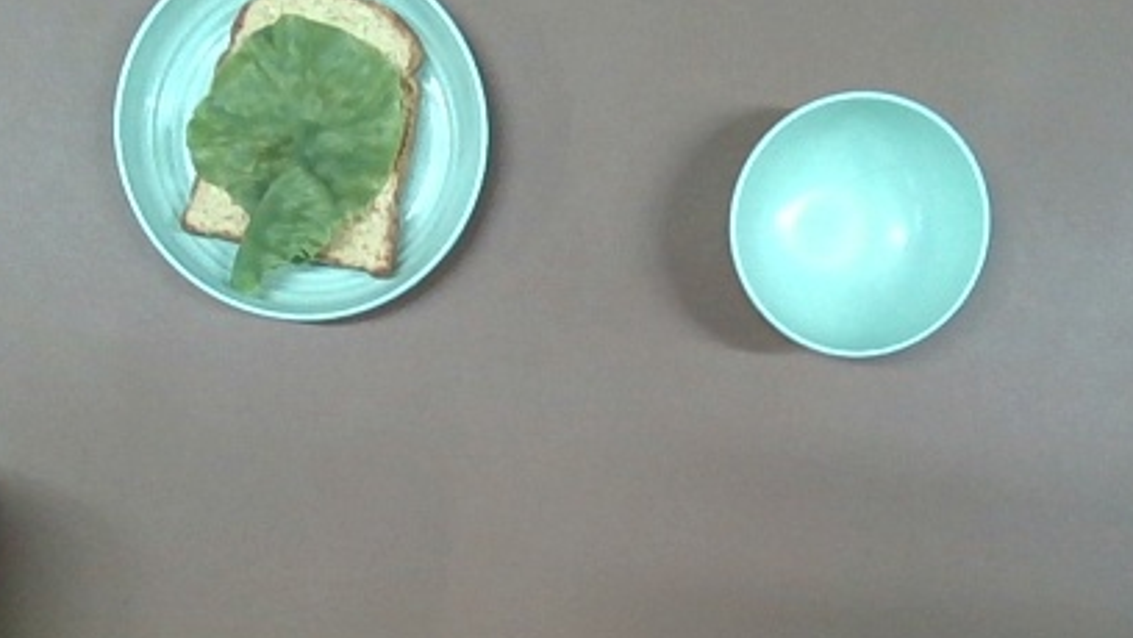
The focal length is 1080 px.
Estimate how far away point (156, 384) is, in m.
0.613
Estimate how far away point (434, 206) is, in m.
0.595
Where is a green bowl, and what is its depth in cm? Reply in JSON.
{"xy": [859, 198], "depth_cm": 59.6}
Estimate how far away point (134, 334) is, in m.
0.610
